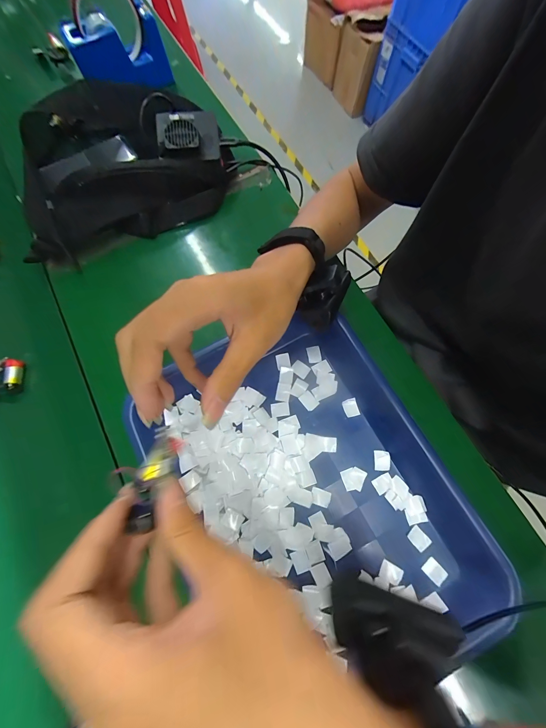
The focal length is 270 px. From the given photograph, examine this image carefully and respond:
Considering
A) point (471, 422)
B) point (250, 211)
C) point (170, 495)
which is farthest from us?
point (250, 211)

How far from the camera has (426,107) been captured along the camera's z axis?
0.215 metres

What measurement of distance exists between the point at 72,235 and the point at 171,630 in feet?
1.369

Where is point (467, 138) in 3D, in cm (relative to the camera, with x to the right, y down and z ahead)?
(13.9, -16.1, 19.5)

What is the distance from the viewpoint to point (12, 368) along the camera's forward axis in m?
0.313

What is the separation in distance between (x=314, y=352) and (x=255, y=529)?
0.635 feet

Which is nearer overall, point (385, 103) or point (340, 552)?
point (340, 552)

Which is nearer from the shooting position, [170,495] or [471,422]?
[170,495]

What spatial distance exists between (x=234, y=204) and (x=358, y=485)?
1.296 ft

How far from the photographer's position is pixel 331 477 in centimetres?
28.2

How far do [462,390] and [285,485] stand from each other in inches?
9.03

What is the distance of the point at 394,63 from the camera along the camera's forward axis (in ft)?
4.001

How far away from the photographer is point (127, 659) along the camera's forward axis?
0.302ft

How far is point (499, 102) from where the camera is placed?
171 millimetres

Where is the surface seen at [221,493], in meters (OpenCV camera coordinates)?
(-0.051, 0.128, 0.272)

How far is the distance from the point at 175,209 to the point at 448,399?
0.426m

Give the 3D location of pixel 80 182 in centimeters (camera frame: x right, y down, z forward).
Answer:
(-22.6, -21.3, 32.2)

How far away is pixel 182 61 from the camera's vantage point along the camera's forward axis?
0.475 m

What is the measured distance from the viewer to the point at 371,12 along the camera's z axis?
1.300 m

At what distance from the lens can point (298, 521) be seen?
270 mm

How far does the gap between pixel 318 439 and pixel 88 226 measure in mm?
387

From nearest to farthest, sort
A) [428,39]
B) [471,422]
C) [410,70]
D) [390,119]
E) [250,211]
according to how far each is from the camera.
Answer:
[390,119]
[471,422]
[250,211]
[428,39]
[410,70]

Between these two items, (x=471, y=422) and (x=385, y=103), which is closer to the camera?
(x=471, y=422)
